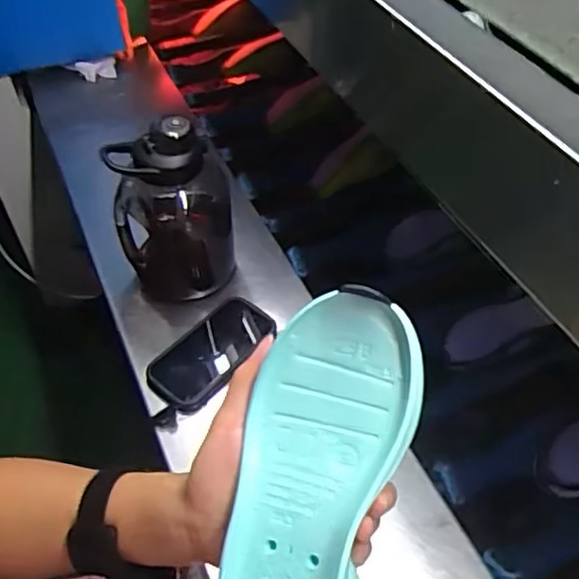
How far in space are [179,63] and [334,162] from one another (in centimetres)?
58.5

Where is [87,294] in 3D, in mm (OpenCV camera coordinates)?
(-483, 13, 1506)

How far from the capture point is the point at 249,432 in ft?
1.11

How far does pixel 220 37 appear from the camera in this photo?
54.62 inches

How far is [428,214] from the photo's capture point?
90.7 cm

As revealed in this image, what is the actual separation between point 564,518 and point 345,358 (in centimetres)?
49.6

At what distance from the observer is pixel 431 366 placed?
0.81 meters

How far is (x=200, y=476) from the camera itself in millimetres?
331

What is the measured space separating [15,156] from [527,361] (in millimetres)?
1043

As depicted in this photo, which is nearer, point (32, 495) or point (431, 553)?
point (32, 495)

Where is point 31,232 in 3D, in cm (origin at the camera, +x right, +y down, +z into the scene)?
(-57.2, -12.8, 139.7)

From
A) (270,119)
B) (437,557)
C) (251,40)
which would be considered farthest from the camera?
(251,40)

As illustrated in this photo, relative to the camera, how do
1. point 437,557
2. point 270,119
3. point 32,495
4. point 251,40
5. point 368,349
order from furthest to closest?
point 251,40
point 270,119
point 437,557
point 32,495
point 368,349

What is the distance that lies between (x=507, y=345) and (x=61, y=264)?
1.04m

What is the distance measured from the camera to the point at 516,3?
44.2 centimetres

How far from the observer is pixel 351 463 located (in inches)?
12.54

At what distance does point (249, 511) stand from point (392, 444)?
3.36 inches

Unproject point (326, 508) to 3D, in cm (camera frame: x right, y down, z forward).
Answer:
(1.9, 11.1, 31.9)

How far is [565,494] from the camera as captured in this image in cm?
65.8

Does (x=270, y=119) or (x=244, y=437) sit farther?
(x=270, y=119)

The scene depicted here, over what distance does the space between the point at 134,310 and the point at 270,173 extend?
1.283 ft

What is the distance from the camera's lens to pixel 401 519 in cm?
61.6

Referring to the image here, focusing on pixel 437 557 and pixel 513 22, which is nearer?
pixel 513 22
